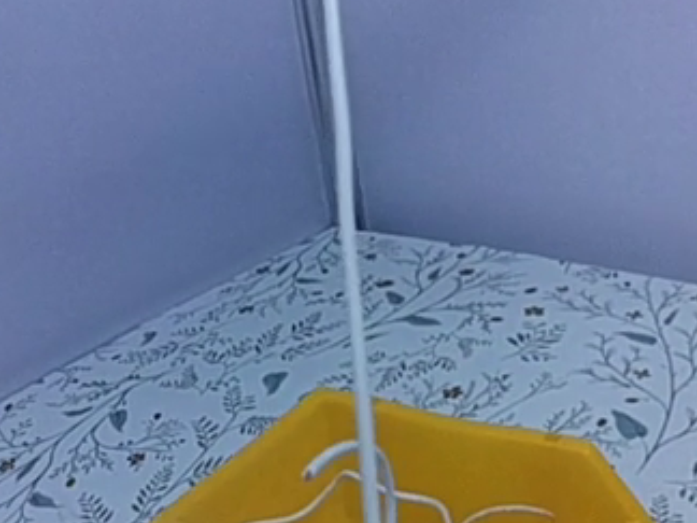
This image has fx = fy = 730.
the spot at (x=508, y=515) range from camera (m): 0.302
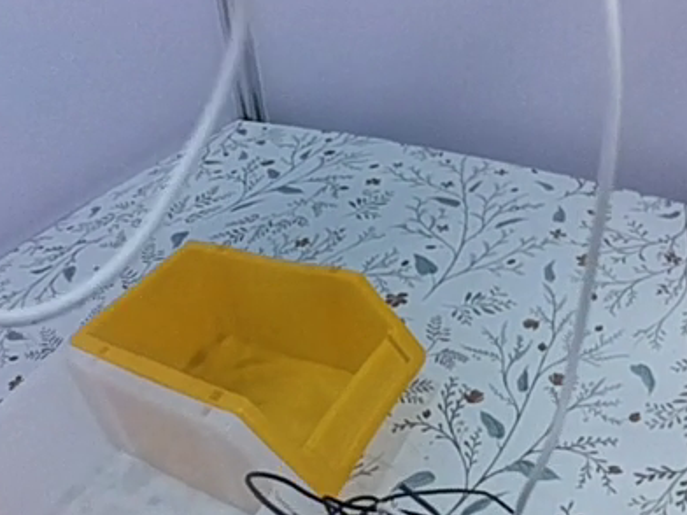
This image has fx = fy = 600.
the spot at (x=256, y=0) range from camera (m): 0.809
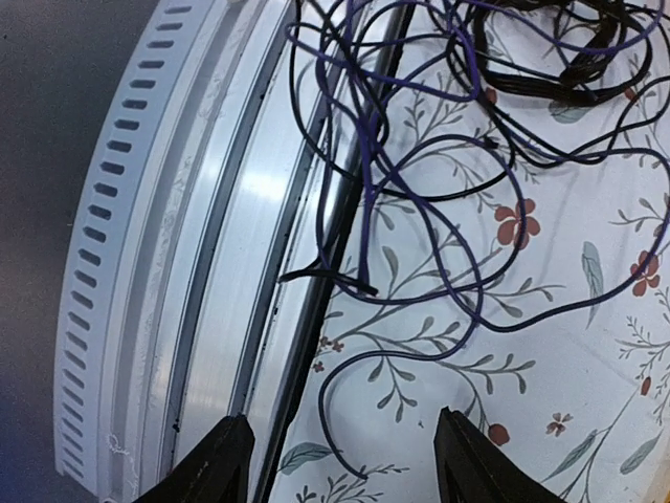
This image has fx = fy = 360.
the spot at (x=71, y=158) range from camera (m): 0.150
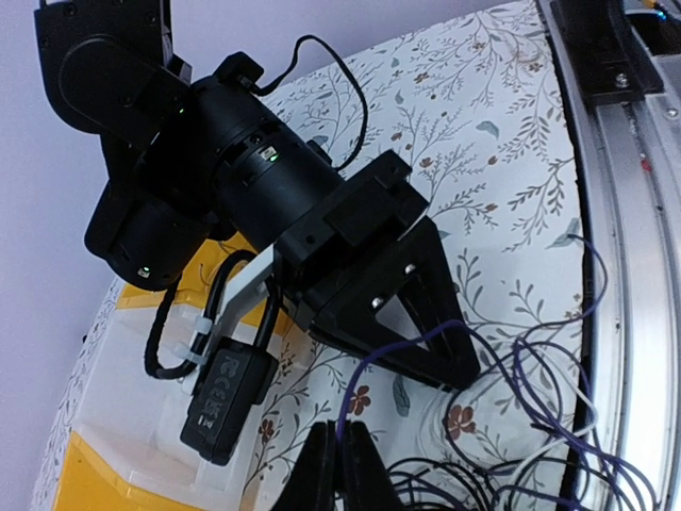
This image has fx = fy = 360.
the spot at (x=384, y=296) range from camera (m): 0.153
